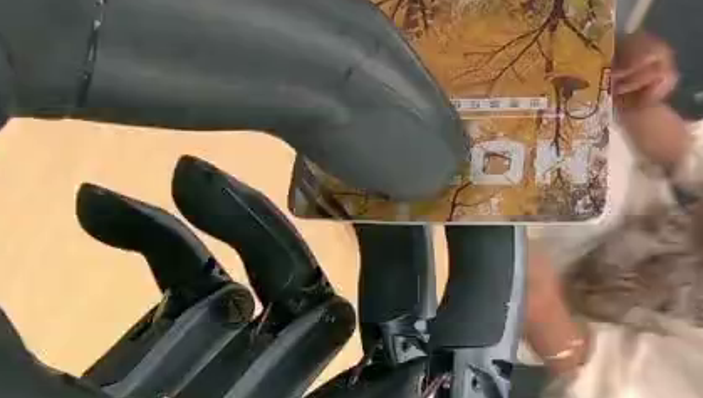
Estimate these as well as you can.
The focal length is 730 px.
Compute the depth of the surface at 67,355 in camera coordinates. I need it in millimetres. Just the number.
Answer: 445
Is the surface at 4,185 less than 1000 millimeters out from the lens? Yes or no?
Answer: Yes
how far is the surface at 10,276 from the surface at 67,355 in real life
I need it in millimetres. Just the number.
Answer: 59
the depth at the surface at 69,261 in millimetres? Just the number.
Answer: 437
